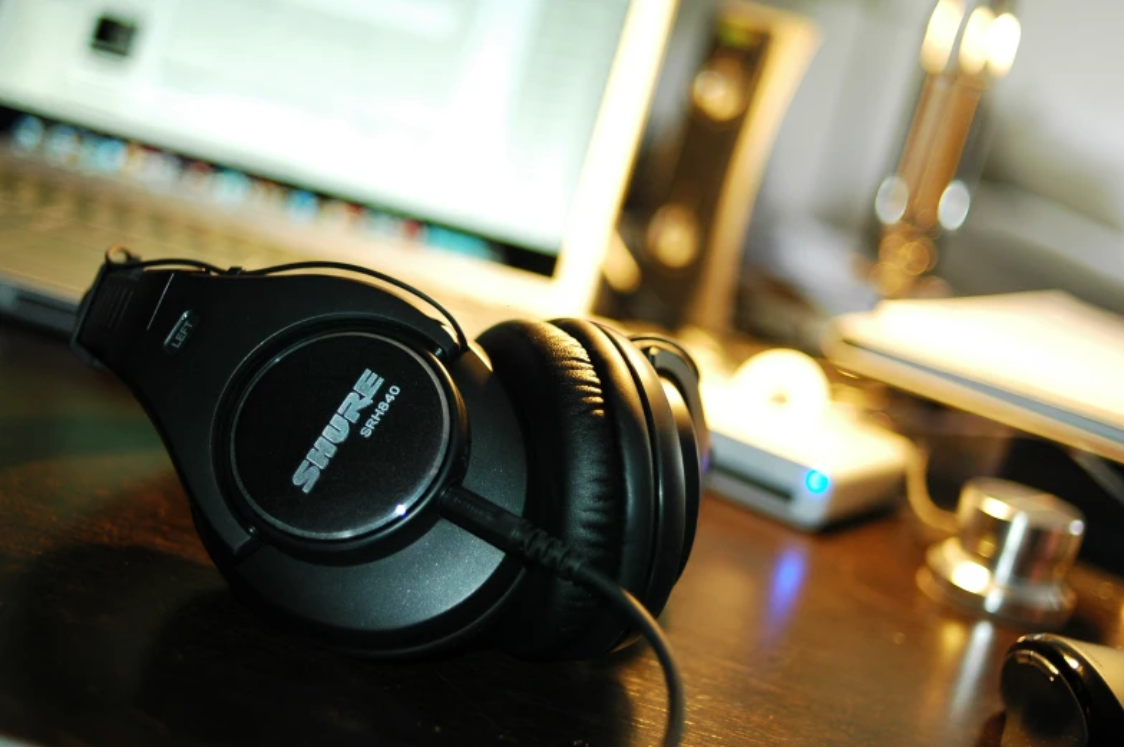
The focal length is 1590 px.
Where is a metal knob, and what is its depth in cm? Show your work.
Location: (1008, 554)
Opposite edges: (926, 561), (1080, 546)
Apparent size = √((1080 - 926)² + (561 - 546)²) = 155 px
Actual size ≈ 5.7 cm
Distance from the camera = focal length · actual size / apparent size = 1590 · 5.7 / 155 = 58.5 cm
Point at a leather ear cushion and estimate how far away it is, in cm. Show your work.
Location: (561, 473)
Opposite edges: (549, 324), (569, 643)
Apparent size = √((569 - 549)² + (643 - 324)²) = 320 px
Actual size ≈ 8.4 cm
Distance from the camera = focal length · actual size / apparent size = 1590 · 8.4 / 320 = 41.7 cm
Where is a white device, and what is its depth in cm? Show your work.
Location: (797, 445)
Opposite edges: (703, 389), (893, 499)
Apparent size = √((893 - 703)² + (499 - 389)²) = 220 px
Actual size ≈ 9.1 cm
Distance from the camera = focal length · actual size / apparent size = 1590 · 9.1 / 220 = 65.8 cm
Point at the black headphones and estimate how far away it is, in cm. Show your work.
Location: (400, 433)
Opposite edges: (73, 343), (693, 536)
Apparent size = √((693 - 73)² + (536 - 343)²) = 649 px
Actual size ≈ 17.1 cm
Distance from the camera = focal length · actual size / apparent size = 1590 · 17.1 / 649 = 41.9 cm
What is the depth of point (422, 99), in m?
0.684
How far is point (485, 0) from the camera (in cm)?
68.1
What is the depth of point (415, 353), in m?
0.424
